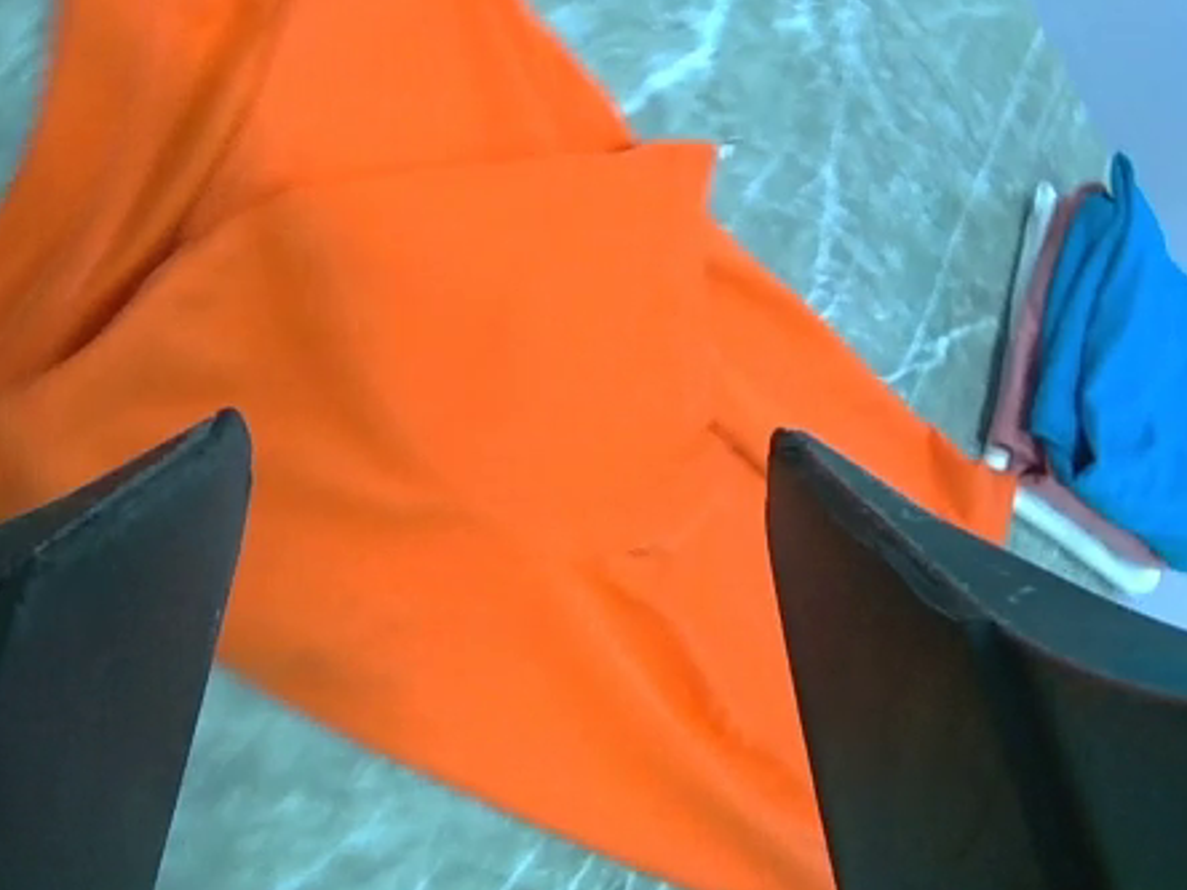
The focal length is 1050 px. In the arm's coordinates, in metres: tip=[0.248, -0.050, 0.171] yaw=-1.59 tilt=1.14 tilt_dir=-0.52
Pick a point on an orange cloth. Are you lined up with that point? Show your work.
Orange cloth: pixel (327, 196)
Spot straight below the gripper: (104, 409)
Gap right in the picture ~ 0.067 m
Gap up in the picture ~ 0.059 m
Picture right, in the arm's axes = (cos(yaw), sin(yaw)) = (cos(-1.59), sin(-1.59)) = (-0.019, -1.000)
Picture up, in the arm's axes = (-sin(yaw), cos(yaw)) = (1.000, -0.019)
Move = gap right * picture right + gap up * picture up = 0.067 * (-0.019, -1.000) + 0.059 * (1.000, -0.019) = (0.058, -0.068) m
Target = tip + move = (0.248, -0.050) + (0.058, -0.068) = (0.306, -0.118) m
Distance to move = sqrt(0.058**2 + (-0.068)**2) = 0.089 m
Lined up (within 0.02 m)? 0.089 >= 0.02, so no
